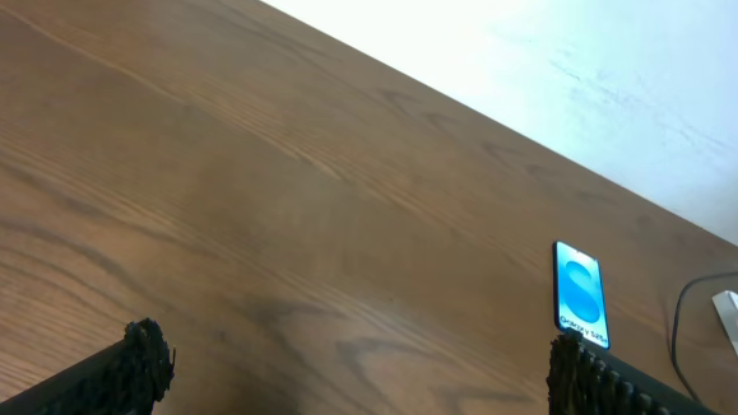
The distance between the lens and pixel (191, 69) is 56.6cm.
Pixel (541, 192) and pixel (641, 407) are 68.2cm apart.
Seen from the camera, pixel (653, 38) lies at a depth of 65.9cm.
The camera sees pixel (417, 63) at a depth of 76.6cm.
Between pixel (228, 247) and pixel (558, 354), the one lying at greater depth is pixel (228, 247).
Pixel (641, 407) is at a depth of 6.7cm.
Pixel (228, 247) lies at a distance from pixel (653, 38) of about 70.7cm.
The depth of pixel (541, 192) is 70.2cm.
